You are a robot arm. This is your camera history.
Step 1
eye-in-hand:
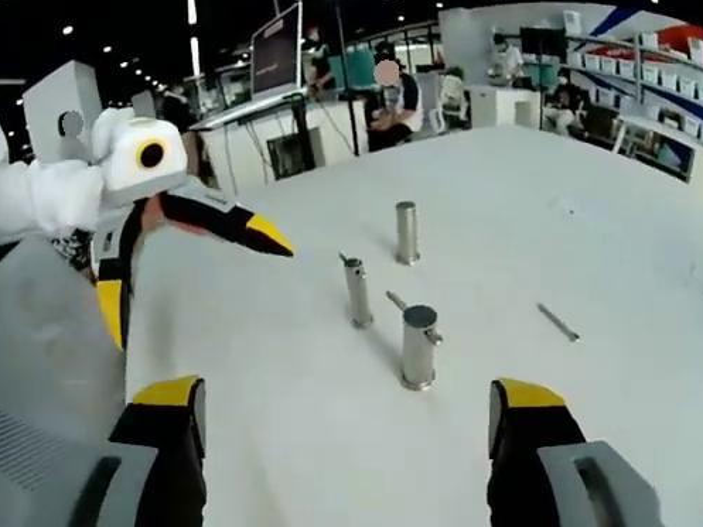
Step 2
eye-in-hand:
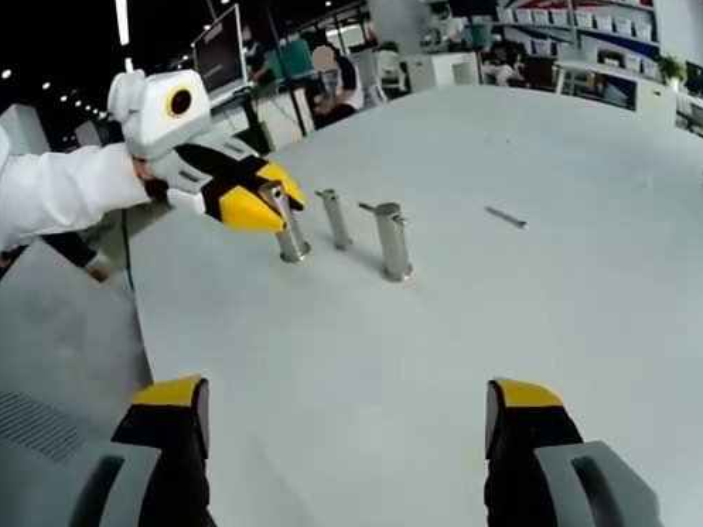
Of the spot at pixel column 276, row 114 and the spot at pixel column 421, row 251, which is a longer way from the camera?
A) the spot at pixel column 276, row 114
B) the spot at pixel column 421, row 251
A
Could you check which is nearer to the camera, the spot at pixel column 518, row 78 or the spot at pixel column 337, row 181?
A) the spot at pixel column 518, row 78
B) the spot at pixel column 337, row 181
B
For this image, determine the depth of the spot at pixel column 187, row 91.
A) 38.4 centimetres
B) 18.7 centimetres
B
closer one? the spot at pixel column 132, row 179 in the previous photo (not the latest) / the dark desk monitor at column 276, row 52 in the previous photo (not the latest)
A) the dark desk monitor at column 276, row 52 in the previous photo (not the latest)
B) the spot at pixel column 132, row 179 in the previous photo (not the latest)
B
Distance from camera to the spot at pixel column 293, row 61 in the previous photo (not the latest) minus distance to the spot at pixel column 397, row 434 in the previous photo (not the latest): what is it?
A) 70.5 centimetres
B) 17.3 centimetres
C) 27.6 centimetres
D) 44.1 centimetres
D
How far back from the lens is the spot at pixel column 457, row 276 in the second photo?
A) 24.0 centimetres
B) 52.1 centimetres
A
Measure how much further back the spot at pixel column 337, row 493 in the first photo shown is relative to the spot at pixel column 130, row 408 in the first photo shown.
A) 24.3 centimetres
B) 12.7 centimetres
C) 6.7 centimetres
C
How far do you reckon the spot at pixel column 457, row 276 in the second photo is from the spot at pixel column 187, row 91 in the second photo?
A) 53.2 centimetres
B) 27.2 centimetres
B
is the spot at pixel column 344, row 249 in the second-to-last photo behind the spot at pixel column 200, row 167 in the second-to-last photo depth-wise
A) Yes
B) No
B
